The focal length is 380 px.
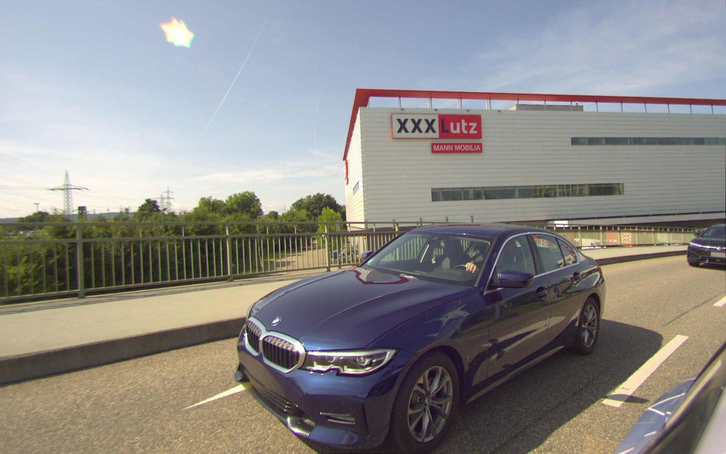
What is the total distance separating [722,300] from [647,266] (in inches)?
225

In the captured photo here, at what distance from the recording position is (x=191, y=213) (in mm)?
49684

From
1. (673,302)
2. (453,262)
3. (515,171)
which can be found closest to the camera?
(453,262)

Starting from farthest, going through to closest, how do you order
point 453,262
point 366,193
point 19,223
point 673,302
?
point 366,193 > point 673,302 > point 19,223 > point 453,262

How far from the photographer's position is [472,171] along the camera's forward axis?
237 feet

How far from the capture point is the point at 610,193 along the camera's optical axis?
78.2m

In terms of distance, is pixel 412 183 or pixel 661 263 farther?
pixel 412 183

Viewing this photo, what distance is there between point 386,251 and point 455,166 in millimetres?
70265

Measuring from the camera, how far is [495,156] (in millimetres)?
73164

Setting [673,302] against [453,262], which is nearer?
[453,262]

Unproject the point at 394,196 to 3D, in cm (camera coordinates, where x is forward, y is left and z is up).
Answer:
(6906, -660, 464)

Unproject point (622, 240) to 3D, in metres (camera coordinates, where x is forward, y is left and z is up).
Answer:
(21.31, -15.01, -0.94)

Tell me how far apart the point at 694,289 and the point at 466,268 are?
23.3 feet

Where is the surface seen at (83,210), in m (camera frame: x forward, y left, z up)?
(27.97, 20.46, 0.89)

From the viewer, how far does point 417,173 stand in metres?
70.0

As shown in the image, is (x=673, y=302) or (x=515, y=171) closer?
(x=673, y=302)

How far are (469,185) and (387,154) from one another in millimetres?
17007

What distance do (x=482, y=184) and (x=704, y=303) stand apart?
68.6 meters

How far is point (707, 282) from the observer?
9.33m

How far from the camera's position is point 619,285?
857cm

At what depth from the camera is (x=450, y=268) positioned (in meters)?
4.81

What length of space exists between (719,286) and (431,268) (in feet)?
27.8

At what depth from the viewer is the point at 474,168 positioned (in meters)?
72.3
